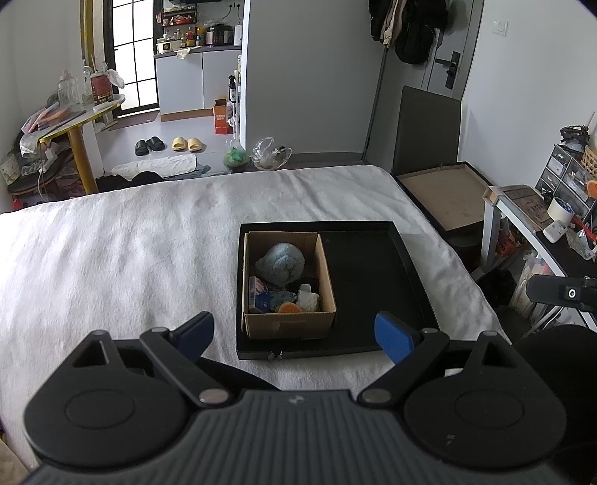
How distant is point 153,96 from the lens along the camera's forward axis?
2563 millimetres

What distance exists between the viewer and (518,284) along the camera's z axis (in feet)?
2.318

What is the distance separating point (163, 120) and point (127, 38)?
1.190 meters

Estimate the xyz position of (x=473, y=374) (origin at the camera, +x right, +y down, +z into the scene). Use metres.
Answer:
(0.050, 0.035, 0.060)

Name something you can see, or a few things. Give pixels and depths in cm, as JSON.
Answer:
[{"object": "white bed cover", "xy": [131, 243], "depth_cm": 64.4}, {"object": "rolled blue towel", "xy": [282, 265], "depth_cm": 52.0}, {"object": "small blue packet", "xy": [263, 300], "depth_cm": 49.0}, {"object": "black tray", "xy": [373, 291], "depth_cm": 58.5}]

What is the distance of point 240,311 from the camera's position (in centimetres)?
50.3

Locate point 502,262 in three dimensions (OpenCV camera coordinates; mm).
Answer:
(805, 52, 853)

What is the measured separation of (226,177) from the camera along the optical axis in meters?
0.886

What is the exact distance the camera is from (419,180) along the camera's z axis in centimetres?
94.7

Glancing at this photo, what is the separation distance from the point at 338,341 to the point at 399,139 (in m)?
0.828

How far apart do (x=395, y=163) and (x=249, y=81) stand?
1.018 meters

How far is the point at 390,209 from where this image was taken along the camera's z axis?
80.8 cm

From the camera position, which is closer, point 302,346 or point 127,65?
point 302,346

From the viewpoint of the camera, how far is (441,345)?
8.0 cm

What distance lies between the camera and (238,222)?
0.729 m

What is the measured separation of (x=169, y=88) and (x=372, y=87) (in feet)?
6.365

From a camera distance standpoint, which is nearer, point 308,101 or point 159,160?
point 308,101

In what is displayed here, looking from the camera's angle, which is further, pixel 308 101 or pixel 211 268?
pixel 308 101
